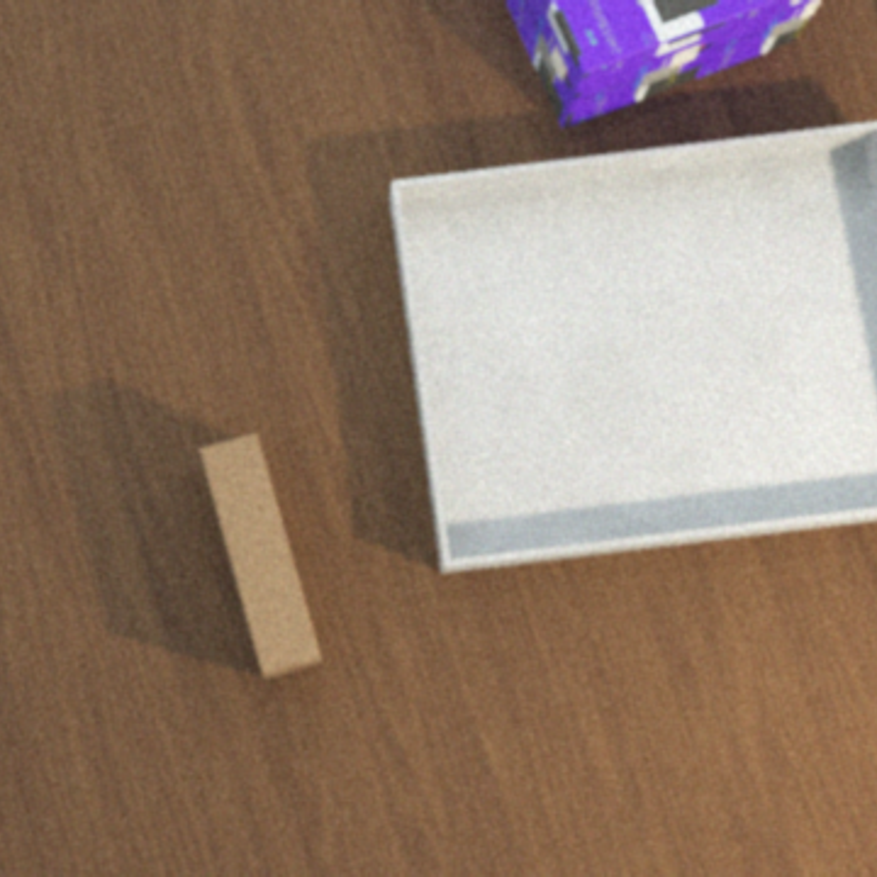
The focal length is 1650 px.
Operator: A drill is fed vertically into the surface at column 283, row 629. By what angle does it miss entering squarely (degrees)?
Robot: 0 deg
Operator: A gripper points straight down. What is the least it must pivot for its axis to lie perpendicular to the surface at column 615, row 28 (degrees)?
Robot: 0 deg
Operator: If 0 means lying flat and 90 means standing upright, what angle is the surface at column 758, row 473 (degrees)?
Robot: 0 deg
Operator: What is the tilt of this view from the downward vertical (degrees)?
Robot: 11 deg
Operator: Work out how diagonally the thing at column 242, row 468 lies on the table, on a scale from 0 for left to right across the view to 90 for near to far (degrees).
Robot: 73 deg
